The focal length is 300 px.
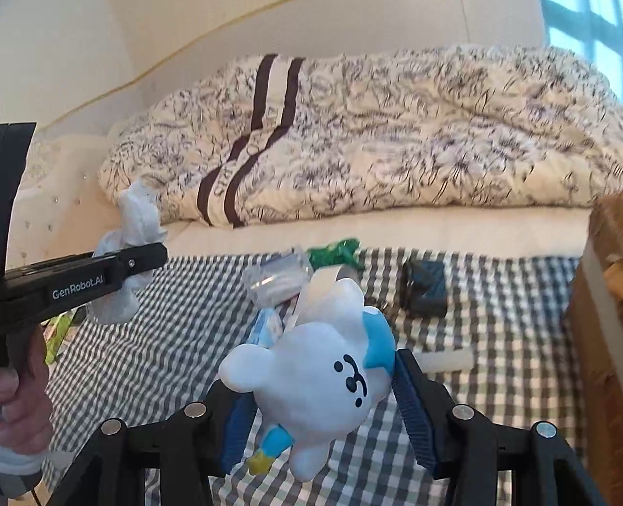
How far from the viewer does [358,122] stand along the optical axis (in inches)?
26.68

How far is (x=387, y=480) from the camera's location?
0.185 metres

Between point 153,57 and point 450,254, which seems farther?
point 153,57

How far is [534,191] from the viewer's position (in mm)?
359

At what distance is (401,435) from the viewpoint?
0.699ft

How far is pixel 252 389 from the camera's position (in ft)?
0.275

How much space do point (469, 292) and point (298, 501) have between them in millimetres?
276

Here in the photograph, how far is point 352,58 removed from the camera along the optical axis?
82.9 centimetres

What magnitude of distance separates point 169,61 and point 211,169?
108.6 centimetres

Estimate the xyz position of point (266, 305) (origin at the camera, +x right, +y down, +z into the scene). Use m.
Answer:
(-0.058, 0.067, 0.376)

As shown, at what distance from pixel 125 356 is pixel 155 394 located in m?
0.124

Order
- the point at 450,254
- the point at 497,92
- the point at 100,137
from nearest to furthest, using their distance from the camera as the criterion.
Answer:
1. the point at 450,254
2. the point at 497,92
3. the point at 100,137

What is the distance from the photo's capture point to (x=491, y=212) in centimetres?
41.0

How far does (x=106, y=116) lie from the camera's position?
4.027 feet

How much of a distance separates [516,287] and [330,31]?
1.143 m

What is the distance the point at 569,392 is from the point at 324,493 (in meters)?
0.239

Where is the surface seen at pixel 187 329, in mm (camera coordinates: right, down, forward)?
(-188, 112, 412)

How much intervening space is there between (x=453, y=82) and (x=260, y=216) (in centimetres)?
54.4

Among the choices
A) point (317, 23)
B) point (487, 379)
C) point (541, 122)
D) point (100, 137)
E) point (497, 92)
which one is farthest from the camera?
point (100, 137)

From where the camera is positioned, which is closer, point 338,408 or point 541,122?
point 338,408

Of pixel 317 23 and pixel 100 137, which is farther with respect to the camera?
pixel 100 137

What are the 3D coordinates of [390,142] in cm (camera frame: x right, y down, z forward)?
(14.5, -21.1, 52.2)

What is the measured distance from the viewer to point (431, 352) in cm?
26.5
